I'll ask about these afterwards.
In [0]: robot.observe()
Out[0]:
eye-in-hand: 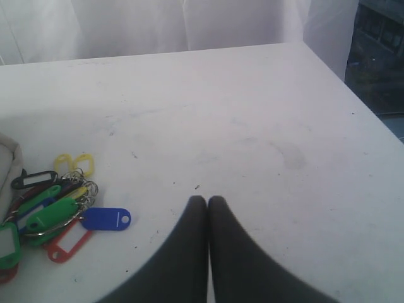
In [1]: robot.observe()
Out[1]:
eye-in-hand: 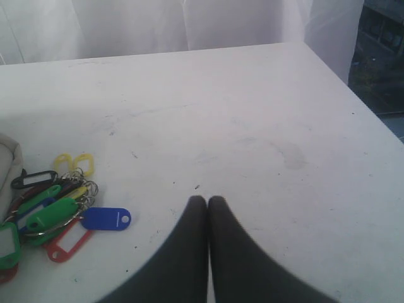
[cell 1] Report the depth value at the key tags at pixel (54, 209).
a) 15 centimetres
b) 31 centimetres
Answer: b
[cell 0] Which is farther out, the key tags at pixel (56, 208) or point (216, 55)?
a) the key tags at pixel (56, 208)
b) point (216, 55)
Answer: b
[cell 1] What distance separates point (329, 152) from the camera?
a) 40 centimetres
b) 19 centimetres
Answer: a
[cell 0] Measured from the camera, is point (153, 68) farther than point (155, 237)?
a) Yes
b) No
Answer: a
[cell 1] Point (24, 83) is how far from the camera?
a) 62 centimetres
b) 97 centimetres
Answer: a
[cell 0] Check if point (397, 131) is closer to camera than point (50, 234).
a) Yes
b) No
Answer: b
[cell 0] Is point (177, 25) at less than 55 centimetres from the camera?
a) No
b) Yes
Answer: a
